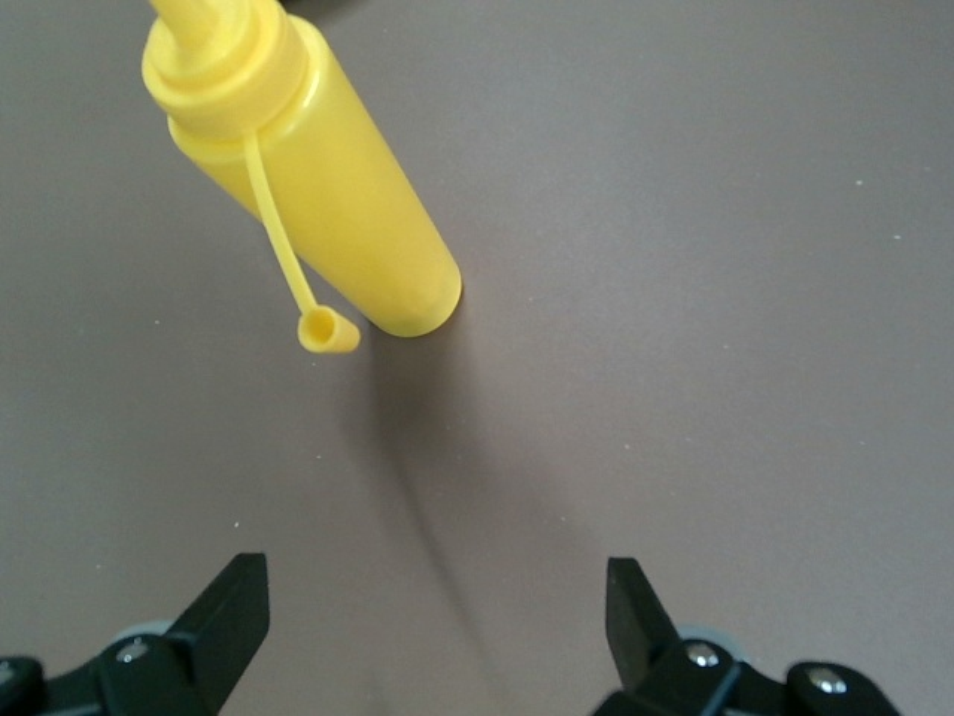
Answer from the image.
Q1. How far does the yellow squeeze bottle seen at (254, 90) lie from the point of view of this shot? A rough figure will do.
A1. 13 centimetres.

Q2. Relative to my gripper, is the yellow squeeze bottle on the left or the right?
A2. Left.

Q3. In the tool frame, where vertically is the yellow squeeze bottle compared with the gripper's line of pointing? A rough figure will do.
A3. Up 12 centimetres.

